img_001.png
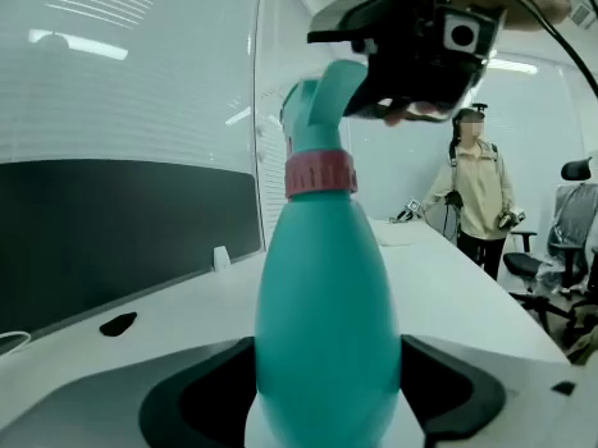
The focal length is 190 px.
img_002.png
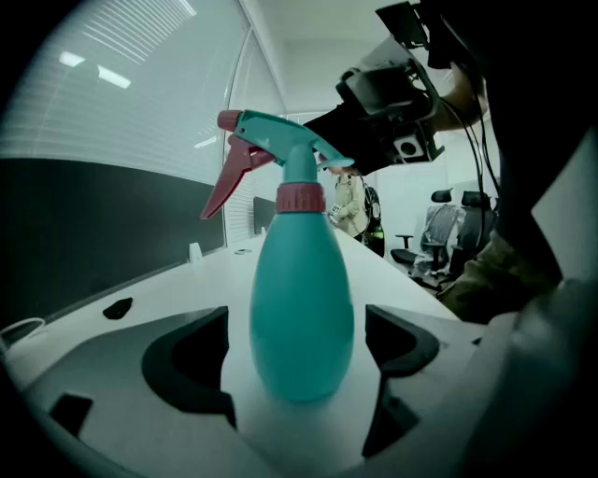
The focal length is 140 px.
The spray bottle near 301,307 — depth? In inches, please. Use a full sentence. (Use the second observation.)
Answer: The spray bottle near 301,307 appears at a camera distance of 2.9 inches.
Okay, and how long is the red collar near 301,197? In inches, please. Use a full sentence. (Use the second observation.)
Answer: The length of the red collar near 301,197 is about 1.2 inches.
